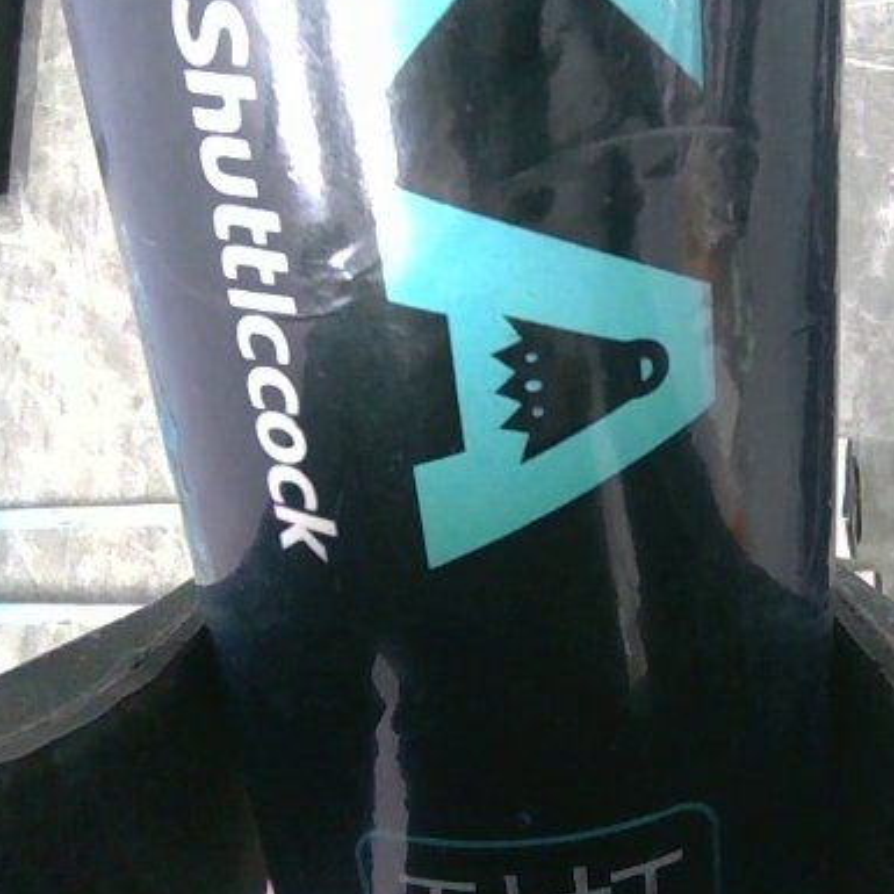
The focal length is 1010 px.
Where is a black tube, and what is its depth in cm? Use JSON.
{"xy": [463, 87], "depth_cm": 6.3}
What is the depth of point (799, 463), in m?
0.087
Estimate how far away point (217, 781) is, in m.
0.108
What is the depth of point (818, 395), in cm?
8.8
